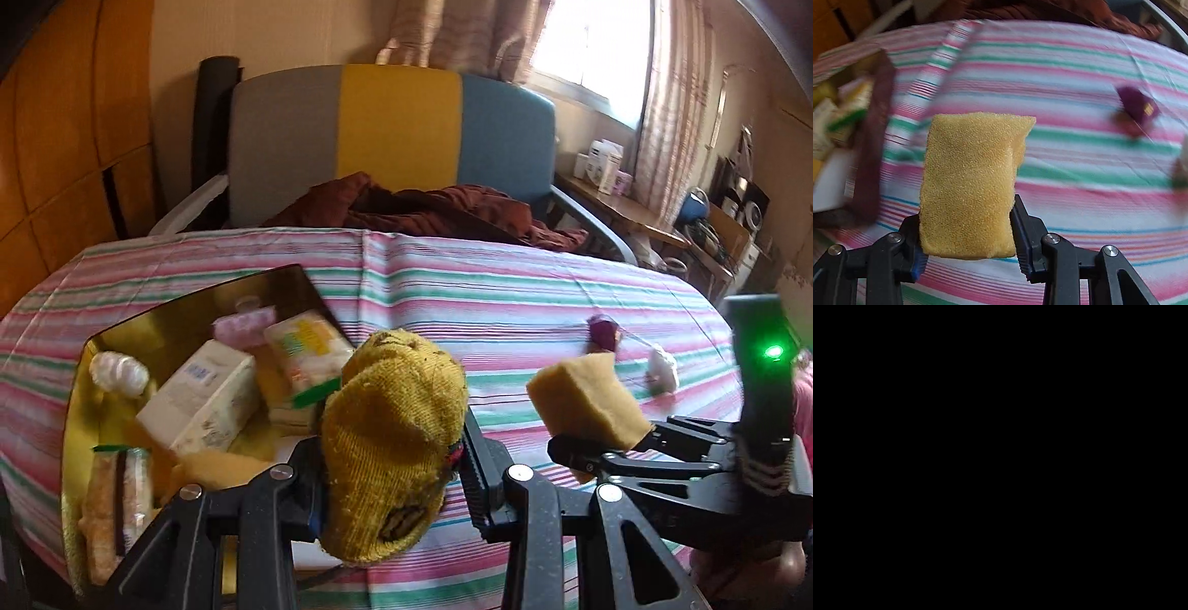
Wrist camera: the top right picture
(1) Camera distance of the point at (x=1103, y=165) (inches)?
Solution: 7.3 inches.
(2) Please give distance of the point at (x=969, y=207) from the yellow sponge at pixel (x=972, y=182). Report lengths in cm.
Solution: 1.1 centimetres.
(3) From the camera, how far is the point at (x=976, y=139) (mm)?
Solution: 94 millimetres.
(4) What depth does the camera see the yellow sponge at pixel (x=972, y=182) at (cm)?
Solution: 8.5 centimetres.
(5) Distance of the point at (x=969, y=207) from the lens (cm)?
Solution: 8.0 centimetres.
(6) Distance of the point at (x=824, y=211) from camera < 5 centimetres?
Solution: No.
